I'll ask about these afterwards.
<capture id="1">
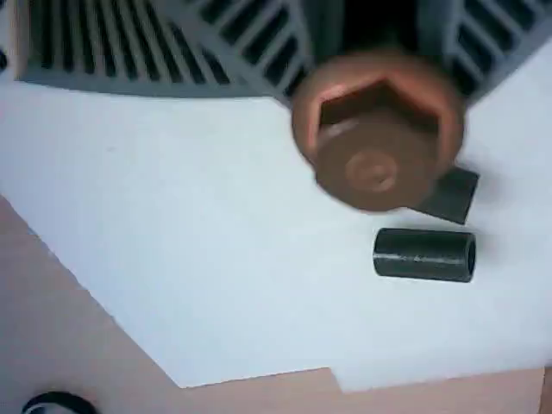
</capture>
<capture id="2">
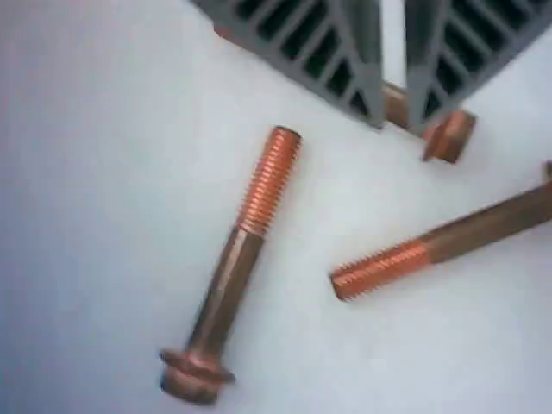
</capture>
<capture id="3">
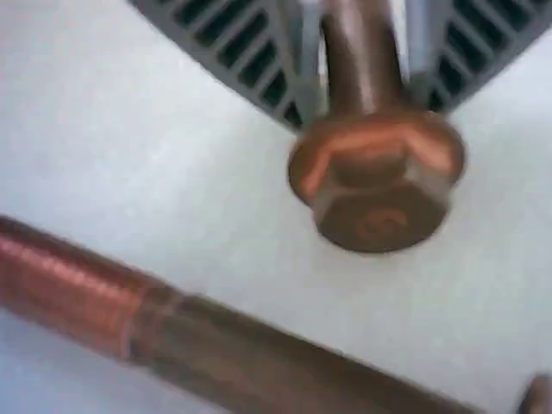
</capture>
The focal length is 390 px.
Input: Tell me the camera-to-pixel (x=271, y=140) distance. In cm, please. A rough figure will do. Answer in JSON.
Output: {"value_cm": 13}
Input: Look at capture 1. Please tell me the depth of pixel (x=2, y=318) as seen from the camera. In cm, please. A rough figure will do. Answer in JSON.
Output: {"value_cm": 21}
